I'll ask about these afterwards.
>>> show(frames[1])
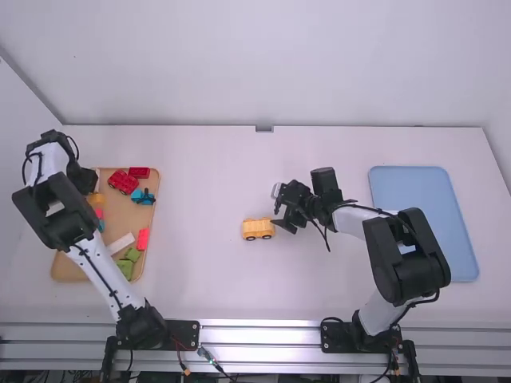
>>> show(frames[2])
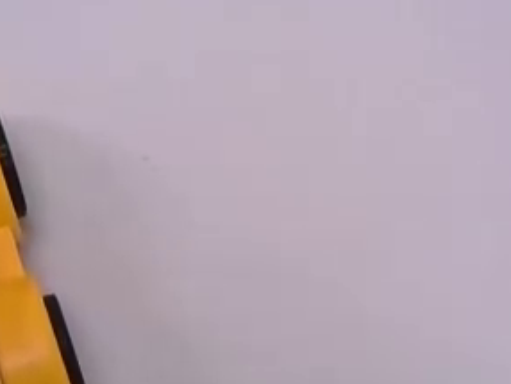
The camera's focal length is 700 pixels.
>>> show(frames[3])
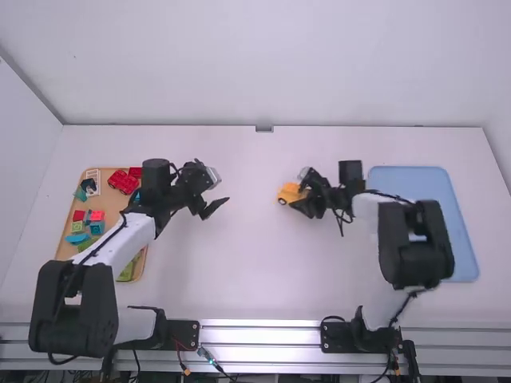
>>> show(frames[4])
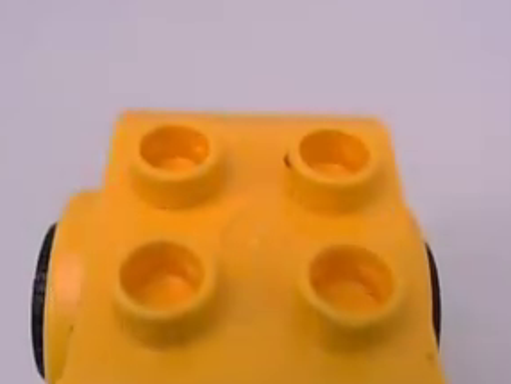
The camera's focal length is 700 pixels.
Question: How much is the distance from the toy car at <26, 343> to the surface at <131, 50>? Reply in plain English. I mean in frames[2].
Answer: The Euclidean distance from the toy car at <26, 343> to the surface at <131, 50> measures 3.9 inches.

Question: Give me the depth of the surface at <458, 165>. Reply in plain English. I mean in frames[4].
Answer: The z-distance from the camera to the surface at <458, 165> is 7.3 inches.

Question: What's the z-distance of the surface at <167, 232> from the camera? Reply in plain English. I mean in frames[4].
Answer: The camera is separated from the surface at <167, 232> by 2.7 inches.

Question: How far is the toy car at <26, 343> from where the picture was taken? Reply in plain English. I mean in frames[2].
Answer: The toy car at <26, 343> sits 5.1 inches from the camera.

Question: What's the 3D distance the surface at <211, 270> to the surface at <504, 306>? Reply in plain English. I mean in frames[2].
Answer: The straight-line distance between the surface at <211, 270> and the surface at <504, 306> is 3.1 inches.

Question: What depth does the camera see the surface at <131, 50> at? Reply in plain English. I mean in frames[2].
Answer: The estimated depth of the surface at <131, 50> from the camera is 7.9 inches.

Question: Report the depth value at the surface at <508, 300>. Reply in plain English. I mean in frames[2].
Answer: The camera is separated from the surface at <508, 300> by 7.5 inches.

